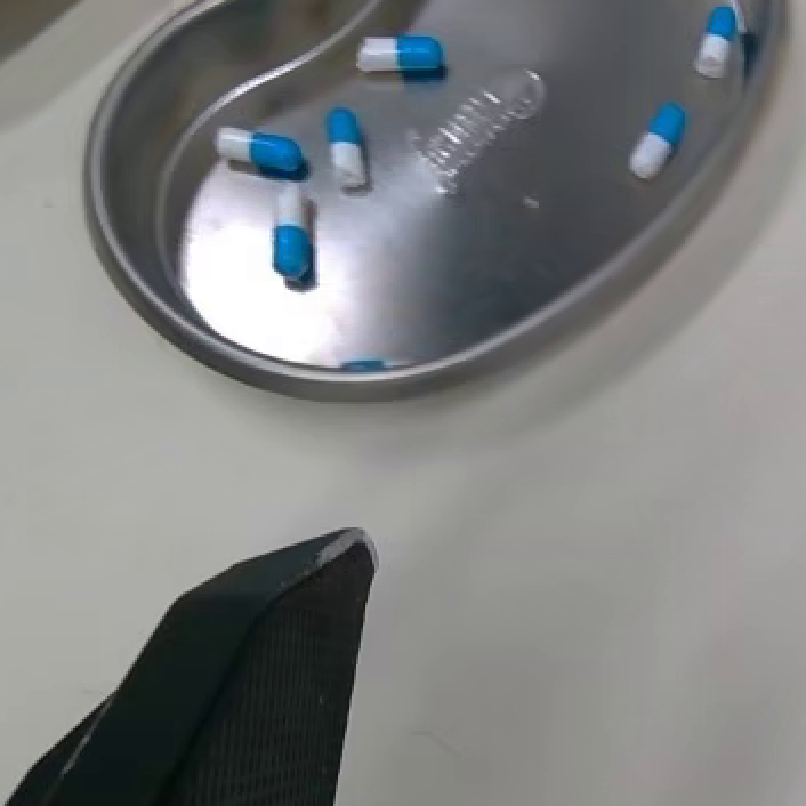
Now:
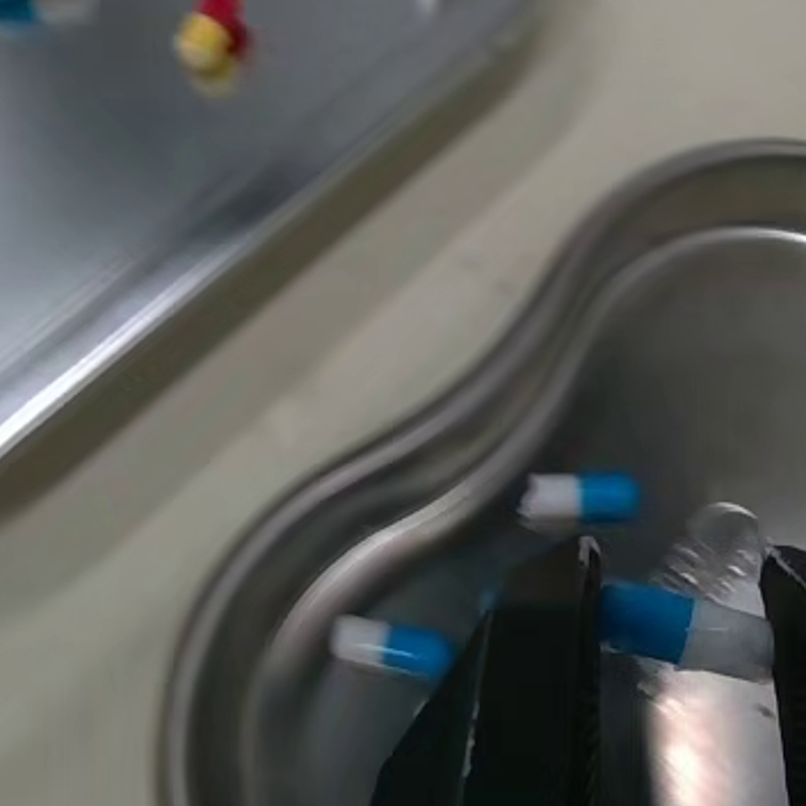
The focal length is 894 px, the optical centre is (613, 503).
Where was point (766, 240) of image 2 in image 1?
out of view
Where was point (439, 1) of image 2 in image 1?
out of view
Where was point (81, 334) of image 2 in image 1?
out of view
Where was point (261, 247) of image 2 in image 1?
out of view
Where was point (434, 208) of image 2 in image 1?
out of view
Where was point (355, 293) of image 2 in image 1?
out of view
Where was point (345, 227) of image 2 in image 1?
out of view
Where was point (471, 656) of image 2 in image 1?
on the gripper
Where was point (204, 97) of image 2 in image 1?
out of view
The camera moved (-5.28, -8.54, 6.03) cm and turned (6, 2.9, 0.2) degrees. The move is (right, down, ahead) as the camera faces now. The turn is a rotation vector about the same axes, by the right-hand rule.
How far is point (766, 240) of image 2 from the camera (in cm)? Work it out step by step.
Same point in image 1: out of view, so can't triangulate
Depth: about 18.5 cm
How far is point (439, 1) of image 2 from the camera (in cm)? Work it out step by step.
Same point in image 1: out of view, so can't triangulate
Depth: about 20.7 cm
